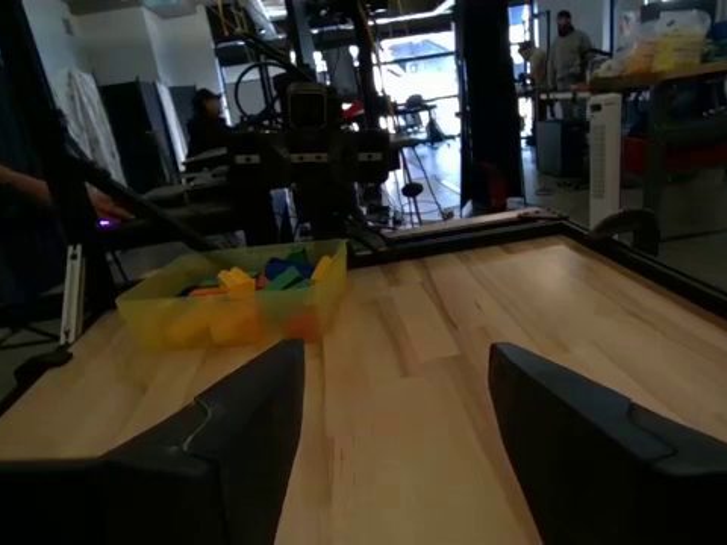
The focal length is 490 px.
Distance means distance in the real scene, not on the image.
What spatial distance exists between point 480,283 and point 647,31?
302.8 cm

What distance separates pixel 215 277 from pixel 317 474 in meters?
0.421

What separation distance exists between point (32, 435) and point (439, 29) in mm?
3920

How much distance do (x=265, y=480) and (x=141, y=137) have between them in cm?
527.0

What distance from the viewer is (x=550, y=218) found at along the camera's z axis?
2.685ft

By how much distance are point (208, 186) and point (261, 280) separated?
59.9cm

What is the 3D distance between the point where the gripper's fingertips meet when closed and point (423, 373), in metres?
0.360

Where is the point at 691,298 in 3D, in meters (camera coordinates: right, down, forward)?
(0.342, 0.028, 0.515)

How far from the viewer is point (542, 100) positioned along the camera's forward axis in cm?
445.1

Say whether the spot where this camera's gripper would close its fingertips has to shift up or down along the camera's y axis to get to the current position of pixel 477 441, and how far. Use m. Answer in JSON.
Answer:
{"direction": "down", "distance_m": 0.105}

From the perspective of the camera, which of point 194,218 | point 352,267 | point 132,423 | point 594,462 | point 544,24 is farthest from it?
point 544,24

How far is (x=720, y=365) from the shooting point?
0.406 metres

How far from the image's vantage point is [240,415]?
0.070 m

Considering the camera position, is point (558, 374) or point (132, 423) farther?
point (132, 423)

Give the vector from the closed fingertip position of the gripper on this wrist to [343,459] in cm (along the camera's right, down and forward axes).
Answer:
(-2.4, 11.9, 25.3)

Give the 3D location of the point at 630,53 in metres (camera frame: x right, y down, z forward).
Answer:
(1.549, -1.270, 2.864)

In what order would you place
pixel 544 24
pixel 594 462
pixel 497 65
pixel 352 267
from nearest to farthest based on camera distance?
pixel 594 462 < pixel 352 267 < pixel 497 65 < pixel 544 24

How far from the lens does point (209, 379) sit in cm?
50.2

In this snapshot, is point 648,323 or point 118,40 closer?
point 648,323

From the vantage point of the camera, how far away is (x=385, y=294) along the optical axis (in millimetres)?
657

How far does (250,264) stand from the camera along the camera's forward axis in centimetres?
70.4

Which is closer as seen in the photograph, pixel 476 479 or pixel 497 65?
pixel 476 479

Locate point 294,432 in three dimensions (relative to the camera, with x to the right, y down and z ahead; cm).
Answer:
(-1.4, 3.1, 9.6)

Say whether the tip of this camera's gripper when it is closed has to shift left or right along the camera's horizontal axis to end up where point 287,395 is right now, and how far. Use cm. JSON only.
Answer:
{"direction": "left", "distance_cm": 2.3}

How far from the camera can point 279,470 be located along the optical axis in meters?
0.086

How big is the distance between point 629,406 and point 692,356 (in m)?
0.428

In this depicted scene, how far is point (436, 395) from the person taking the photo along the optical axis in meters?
0.422
